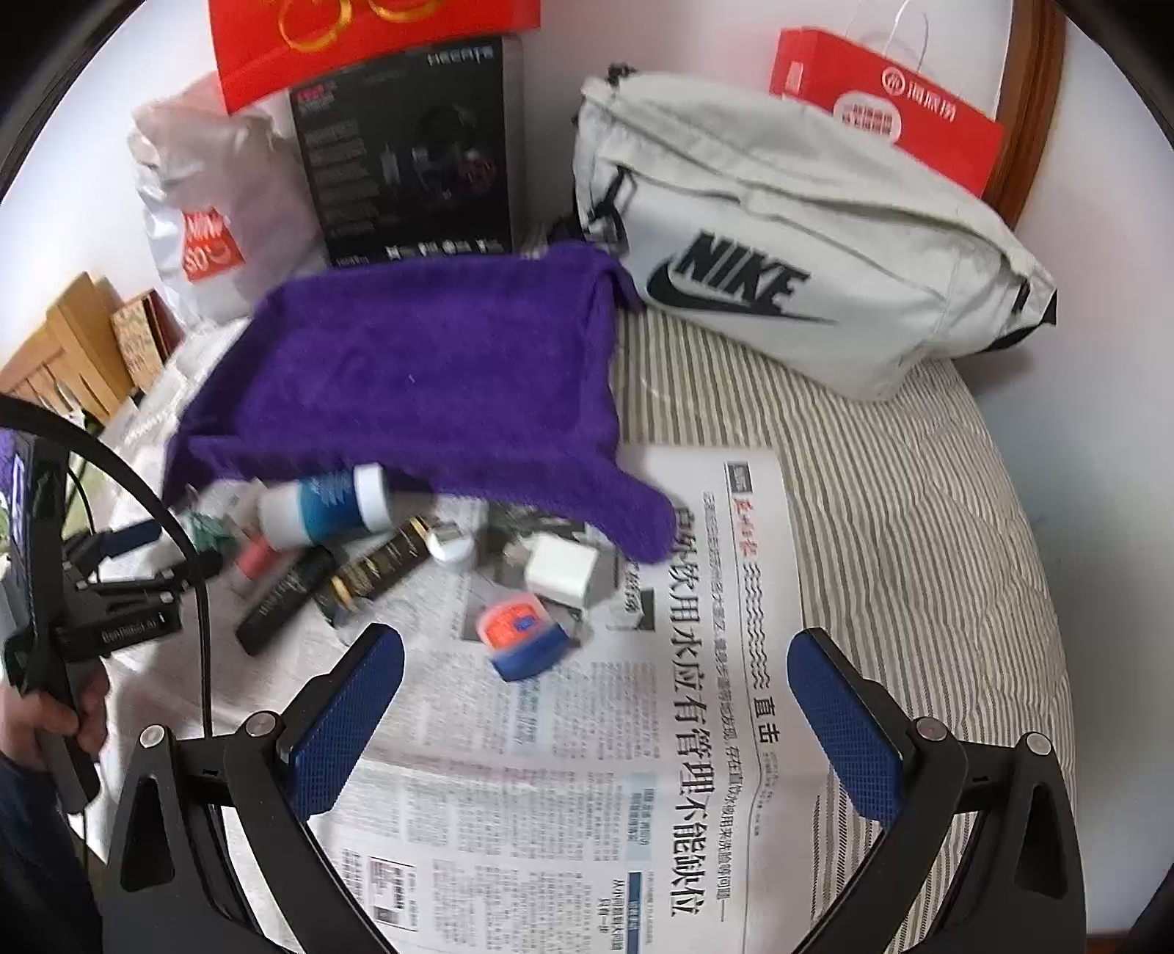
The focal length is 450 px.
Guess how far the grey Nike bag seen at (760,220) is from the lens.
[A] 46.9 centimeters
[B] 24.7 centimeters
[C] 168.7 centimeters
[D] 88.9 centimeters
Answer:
[B] 24.7 centimeters
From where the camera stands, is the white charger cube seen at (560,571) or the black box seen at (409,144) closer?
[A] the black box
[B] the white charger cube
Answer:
[B] the white charger cube
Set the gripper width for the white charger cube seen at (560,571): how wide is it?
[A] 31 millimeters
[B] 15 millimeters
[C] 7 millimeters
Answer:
[A] 31 millimeters
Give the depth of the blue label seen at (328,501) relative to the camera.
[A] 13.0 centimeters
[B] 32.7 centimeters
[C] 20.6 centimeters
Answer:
[C] 20.6 centimeters
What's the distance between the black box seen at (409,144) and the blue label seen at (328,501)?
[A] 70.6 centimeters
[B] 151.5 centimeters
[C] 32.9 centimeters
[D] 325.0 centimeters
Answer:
[C] 32.9 centimeters
